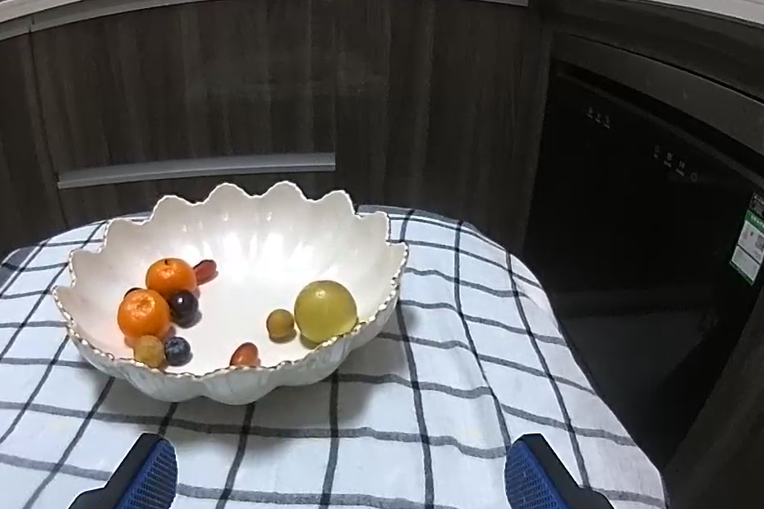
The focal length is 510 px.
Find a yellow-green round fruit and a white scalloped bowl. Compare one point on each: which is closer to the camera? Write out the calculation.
Yellow-green round fruit: pixel (326, 308), depth ≈ 37.0 cm
White scalloped bowl: pixel (276, 241), depth ≈ 49.7 cm
Comparison: 37.0 < 49.7
Answer: yellow-green round fruit
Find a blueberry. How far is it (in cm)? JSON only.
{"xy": [176, 349], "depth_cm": 36.9}
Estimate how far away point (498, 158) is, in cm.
95.3
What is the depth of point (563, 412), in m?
0.323
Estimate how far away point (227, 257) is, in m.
0.494
